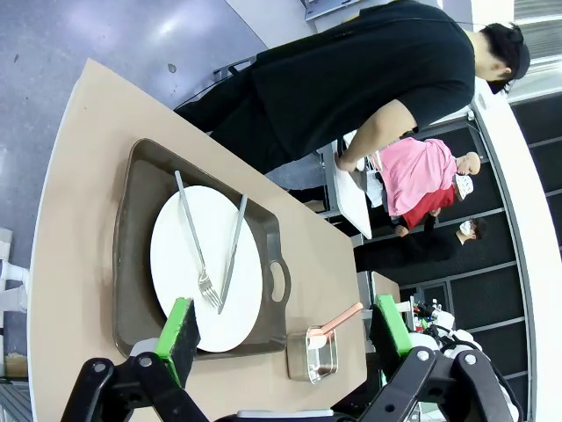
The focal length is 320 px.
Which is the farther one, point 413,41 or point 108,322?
point 413,41

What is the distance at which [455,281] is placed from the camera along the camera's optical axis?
3289mm

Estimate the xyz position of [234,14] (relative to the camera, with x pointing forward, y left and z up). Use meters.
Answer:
(2.800, 0.472, 2.066)

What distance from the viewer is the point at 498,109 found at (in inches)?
127.13

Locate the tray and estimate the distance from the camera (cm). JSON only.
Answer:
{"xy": [132, 229], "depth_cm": 38.1}

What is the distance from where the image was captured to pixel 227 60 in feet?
8.100

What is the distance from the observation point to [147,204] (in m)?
0.414

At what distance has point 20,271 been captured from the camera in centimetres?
82.4

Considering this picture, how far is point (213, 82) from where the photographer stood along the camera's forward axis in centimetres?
220.1

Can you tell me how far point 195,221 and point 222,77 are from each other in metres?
2.078

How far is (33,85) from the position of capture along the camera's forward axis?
0.951 metres

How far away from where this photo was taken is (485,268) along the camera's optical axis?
3115mm

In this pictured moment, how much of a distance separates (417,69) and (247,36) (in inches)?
106.60

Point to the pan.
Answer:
(313,355)

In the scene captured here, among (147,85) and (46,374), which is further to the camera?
(147,85)

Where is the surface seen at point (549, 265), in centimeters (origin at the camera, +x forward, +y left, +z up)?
(256.0, -293.0, -53.6)

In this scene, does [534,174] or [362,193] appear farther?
[534,174]

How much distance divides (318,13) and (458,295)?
11.360 feet

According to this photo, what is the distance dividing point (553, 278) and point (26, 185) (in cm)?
428.3
